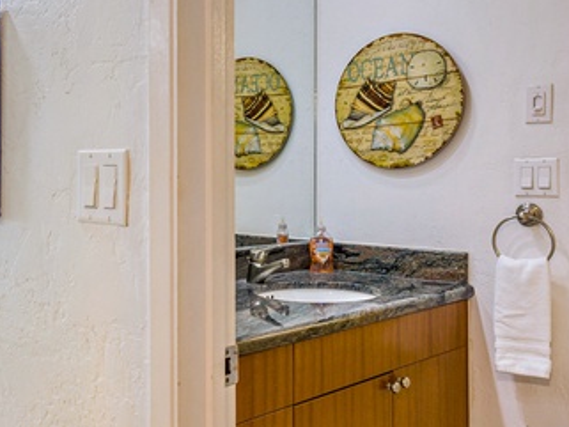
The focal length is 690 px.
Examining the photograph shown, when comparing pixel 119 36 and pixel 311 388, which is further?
pixel 311 388

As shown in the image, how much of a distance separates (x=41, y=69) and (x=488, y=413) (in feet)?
6.21

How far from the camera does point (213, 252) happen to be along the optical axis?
3.33 feet

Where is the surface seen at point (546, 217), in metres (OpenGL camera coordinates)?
(0.73, 0.00, -2.33)

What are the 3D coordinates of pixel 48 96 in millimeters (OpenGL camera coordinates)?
(-417, 207, -1153)

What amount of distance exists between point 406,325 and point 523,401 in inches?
21.5

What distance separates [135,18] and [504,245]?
1708 mm

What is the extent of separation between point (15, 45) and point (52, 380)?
619 mm

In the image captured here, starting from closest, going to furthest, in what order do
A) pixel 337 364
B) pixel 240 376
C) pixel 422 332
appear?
pixel 240 376, pixel 337 364, pixel 422 332

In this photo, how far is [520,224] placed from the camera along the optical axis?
2390 mm

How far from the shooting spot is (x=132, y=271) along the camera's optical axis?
1030 mm

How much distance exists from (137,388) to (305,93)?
6.19 feet

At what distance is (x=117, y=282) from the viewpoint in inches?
41.4

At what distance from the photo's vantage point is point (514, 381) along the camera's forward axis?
2.42 metres

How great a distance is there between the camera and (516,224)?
7.87 ft

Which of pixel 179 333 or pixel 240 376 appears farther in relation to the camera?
pixel 240 376

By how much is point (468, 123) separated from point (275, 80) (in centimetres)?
70

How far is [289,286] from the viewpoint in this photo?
8.01ft

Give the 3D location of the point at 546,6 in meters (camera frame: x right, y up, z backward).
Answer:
(0.74, 0.62, -2.30)

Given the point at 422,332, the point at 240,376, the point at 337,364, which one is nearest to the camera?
the point at 240,376

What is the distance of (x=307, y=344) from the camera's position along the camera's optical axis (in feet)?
5.52

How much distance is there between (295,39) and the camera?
8.96ft
